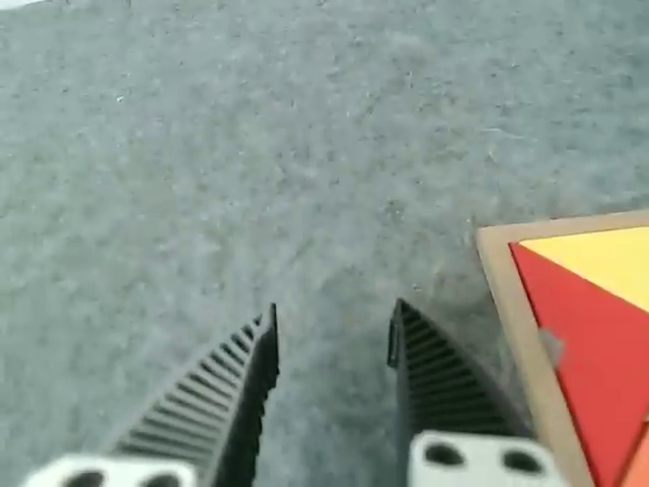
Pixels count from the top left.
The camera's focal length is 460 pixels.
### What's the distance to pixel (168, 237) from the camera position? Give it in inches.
8.5 in.

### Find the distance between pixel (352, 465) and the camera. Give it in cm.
I'd estimate 15.7 cm.

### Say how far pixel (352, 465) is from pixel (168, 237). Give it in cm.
I get 12.9 cm.

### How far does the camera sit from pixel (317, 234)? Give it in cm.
Roughly 20.9 cm from the viewpoint.

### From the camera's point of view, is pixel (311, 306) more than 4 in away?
yes

